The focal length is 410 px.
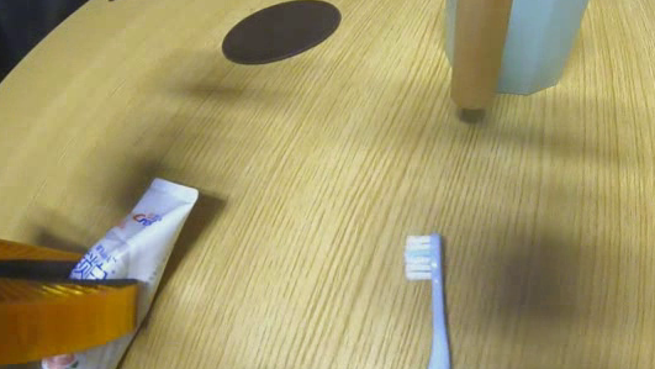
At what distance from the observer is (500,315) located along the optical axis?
15.6 cm

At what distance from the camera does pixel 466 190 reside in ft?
0.65

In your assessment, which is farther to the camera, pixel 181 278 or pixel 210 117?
pixel 210 117

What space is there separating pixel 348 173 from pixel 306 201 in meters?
0.03

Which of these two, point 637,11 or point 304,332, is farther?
point 637,11

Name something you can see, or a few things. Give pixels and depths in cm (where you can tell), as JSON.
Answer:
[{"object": "toothbrush", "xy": [439, 357], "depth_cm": 14.4}, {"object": "cup", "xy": [526, 6]}]

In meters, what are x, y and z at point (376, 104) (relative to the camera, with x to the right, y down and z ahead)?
(0.029, -0.058, 0.244)

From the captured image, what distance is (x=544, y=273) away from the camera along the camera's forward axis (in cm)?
16.2

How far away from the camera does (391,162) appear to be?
0.714 ft

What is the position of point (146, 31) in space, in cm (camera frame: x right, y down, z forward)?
(-22.5, -20.6, 40.2)

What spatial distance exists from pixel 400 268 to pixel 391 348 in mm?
44

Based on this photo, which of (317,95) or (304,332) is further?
(317,95)

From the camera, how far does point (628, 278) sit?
0.487ft

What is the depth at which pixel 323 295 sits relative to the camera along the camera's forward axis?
7.29 inches

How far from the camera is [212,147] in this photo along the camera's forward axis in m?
0.26

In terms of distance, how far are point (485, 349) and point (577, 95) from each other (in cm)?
18.7

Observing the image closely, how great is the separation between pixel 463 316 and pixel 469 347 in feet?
0.05

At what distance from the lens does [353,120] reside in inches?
9.50
